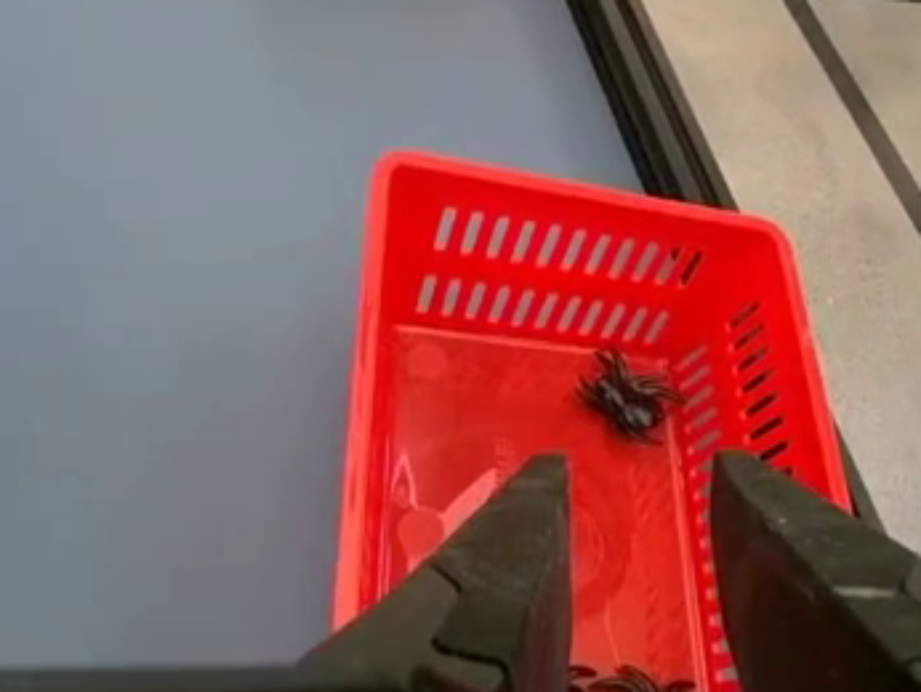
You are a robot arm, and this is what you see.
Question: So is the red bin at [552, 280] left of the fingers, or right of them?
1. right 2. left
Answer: 2.

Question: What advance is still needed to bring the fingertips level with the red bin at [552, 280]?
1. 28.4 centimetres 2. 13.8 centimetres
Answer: 2.

